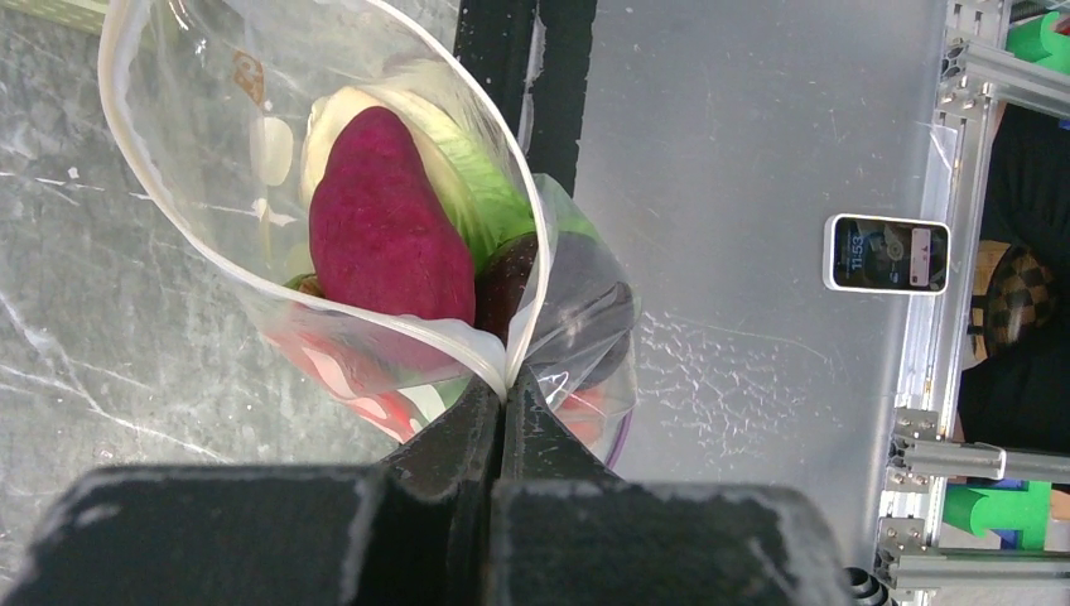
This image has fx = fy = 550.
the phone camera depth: 0.55 meters
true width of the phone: 0.08 meters
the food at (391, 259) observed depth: 0.17 meters
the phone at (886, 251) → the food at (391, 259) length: 0.56 meters
